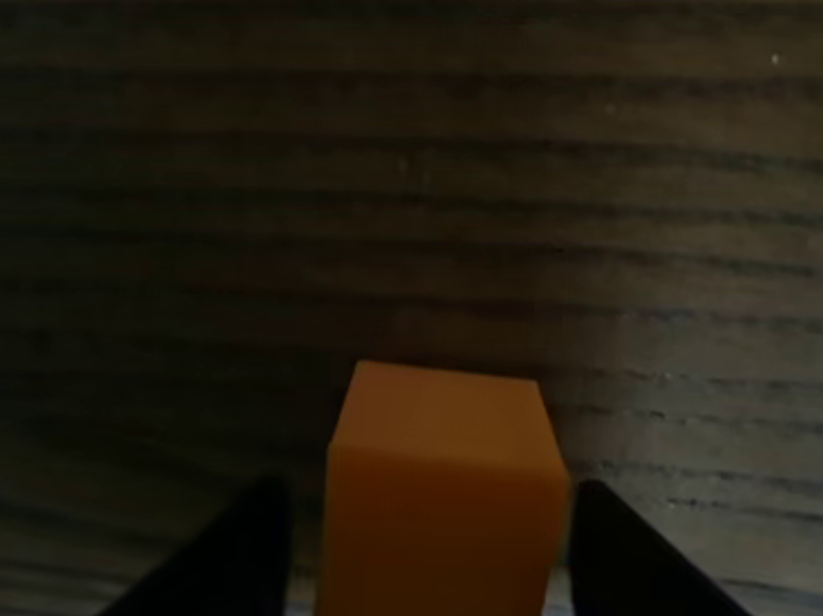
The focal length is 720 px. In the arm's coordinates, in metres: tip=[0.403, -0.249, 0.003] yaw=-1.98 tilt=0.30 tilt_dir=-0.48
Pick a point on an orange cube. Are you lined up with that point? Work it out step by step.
Orange cube: pixel (438, 530)
Going straight down, the gripper lands at: (424, 520)
Gap right in the picture ≈ 0.002 m
Gap up in the picture ≈ 0.008 m
Picture right, in the arm's axes = (cos(yaw), sin(yaw)) = (cos(-1.98), sin(-1.98)) = (-0.398, -0.917)
Picture up, in the arm's axes = (-sin(yaw), cos(yaw)) = (0.917, -0.398)
Move = gap right × picture right + gap up × picture up = 0.002 × (-0.398, -0.917) + 0.008 × (0.917, -0.398) = (0.007, -0.005) m
Target = tip + move = (0.403, -0.249) + (0.007, -0.005) = (0.410, -0.254) m
Distance to move = √(0.007² + (-0.005)²) = 0.009 m
Lined up (within 0.02 m)? 0.009 < 0.02, so yes
